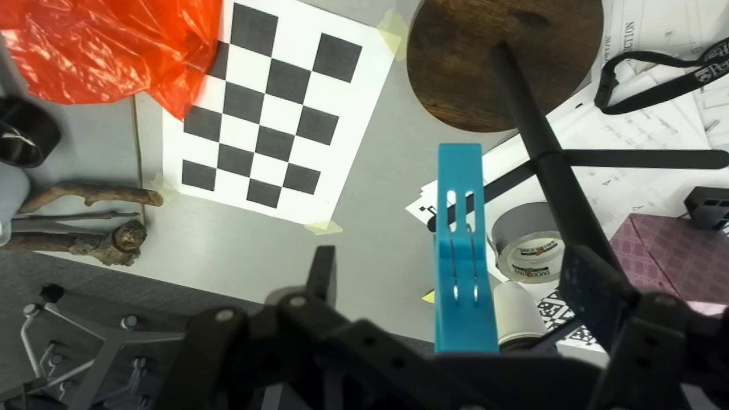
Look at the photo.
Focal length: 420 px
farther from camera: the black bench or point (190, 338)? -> Not in frame
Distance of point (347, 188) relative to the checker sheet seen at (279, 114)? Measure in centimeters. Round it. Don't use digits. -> Twelve centimetres
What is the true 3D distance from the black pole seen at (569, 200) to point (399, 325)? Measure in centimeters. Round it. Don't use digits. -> Fifty-six centimetres
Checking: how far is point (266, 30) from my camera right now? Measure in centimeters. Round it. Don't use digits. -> Thirty-nine centimetres
